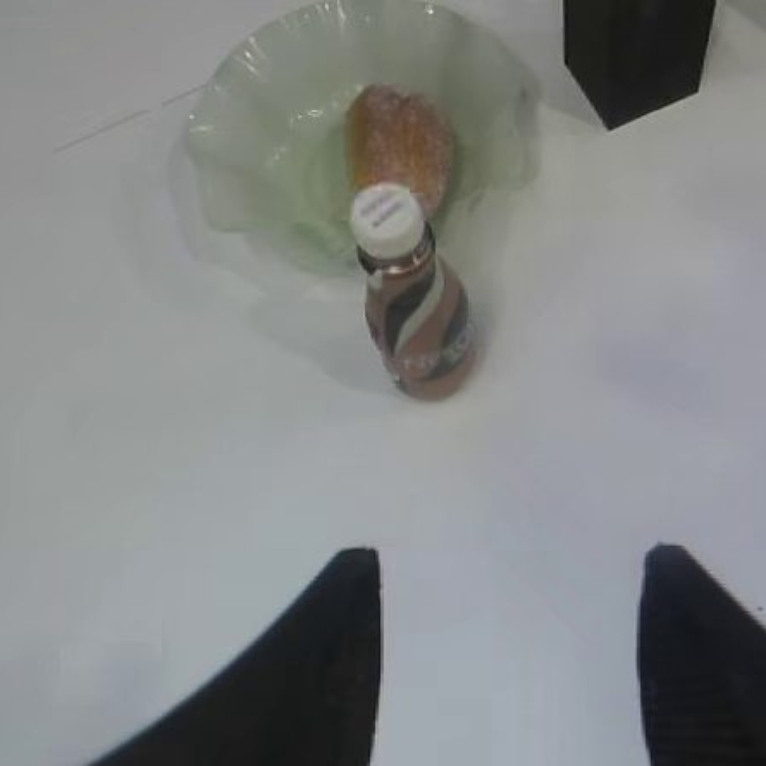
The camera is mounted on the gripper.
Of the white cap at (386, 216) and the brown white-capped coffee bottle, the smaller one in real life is the white cap.
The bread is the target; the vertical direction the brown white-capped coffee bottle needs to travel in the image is up.
